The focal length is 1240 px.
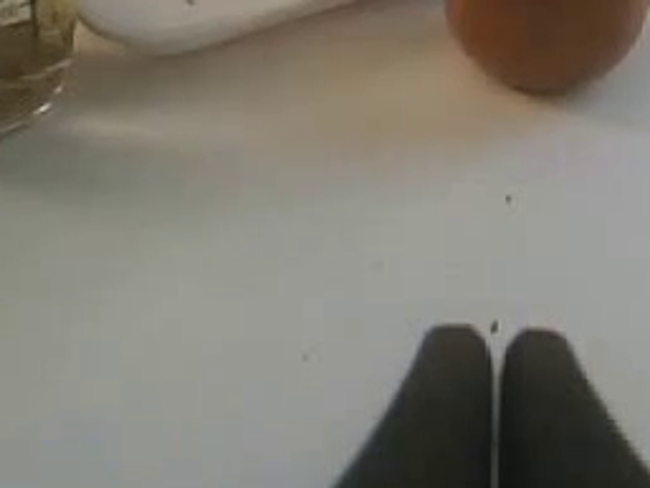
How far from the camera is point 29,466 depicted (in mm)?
313

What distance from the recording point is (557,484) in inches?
3.47

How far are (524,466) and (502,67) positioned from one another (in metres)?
0.343

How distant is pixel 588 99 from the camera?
0.436 metres

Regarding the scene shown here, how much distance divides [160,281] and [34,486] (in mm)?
72

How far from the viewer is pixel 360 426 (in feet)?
1.056

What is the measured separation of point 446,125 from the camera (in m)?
0.421

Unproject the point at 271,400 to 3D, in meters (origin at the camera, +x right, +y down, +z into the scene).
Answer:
(-0.013, 0.040, 0.328)

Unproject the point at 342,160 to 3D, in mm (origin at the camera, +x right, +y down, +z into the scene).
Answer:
(6, -27, 405)

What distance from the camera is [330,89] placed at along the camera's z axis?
17.11 inches

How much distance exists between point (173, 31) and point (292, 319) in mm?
140

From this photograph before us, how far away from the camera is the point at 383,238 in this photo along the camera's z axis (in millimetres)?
376

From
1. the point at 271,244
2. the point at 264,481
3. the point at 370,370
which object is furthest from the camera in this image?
the point at 271,244

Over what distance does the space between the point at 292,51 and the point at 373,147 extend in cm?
6.4

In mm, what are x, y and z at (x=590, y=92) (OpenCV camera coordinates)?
(95, -54, 440)

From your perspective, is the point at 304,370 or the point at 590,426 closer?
the point at 590,426

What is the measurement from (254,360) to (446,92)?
14.3cm

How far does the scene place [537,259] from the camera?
0.370m

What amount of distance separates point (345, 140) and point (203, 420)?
124 millimetres

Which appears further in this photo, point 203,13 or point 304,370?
point 203,13

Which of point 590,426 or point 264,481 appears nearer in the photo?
point 590,426

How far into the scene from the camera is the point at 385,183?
397 mm

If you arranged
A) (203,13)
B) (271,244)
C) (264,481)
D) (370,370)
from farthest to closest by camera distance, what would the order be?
1. (203,13)
2. (271,244)
3. (370,370)
4. (264,481)
